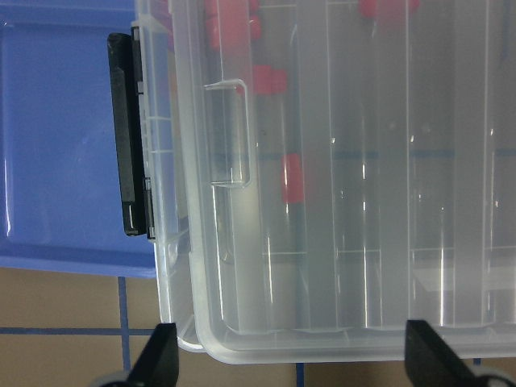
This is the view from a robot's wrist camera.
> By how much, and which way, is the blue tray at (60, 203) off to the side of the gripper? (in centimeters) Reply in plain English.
The left/right displacement of the blue tray at (60, 203) relative to the tool tip is 27.7 centimeters to the left.
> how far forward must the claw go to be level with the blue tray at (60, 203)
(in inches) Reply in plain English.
The approach depth from the fingertips to the blue tray at (60, 203) is about 13.0 inches.
